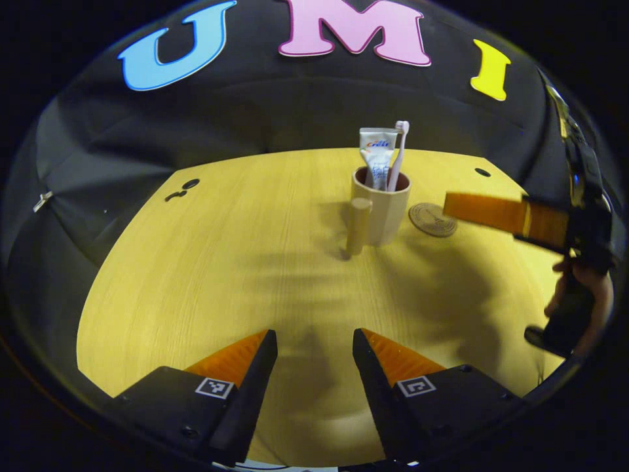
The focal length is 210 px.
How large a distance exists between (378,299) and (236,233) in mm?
243

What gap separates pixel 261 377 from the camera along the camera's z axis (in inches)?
3.47

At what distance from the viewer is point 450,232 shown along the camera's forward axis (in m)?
0.296

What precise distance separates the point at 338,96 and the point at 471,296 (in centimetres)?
53.0

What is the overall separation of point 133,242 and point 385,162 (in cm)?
50.0

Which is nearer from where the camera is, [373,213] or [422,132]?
[373,213]

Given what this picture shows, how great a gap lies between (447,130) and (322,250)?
1.841 ft

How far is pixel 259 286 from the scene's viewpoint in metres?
0.254

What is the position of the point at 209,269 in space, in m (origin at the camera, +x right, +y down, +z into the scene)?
(-0.152, 0.055, 0.275)

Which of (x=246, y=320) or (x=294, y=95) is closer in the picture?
(x=246, y=320)

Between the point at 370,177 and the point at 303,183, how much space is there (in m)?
0.202

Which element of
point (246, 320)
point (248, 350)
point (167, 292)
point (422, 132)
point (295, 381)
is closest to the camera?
point (248, 350)

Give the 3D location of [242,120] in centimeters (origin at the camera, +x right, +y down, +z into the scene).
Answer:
(-18.4, -34.0, 44.5)

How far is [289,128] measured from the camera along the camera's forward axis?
480 mm

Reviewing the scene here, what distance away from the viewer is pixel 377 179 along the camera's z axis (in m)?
0.249

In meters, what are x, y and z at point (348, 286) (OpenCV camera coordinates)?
(0.041, 0.070, 0.248)

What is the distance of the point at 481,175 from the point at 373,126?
0.351 m

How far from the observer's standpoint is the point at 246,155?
1.781 feet

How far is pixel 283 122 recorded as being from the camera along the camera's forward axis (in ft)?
1.523

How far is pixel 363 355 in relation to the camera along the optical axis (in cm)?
10.8

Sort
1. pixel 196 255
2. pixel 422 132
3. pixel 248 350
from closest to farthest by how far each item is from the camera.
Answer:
pixel 248 350, pixel 196 255, pixel 422 132

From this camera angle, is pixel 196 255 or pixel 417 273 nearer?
pixel 417 273

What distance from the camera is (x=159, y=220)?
376 millimetres
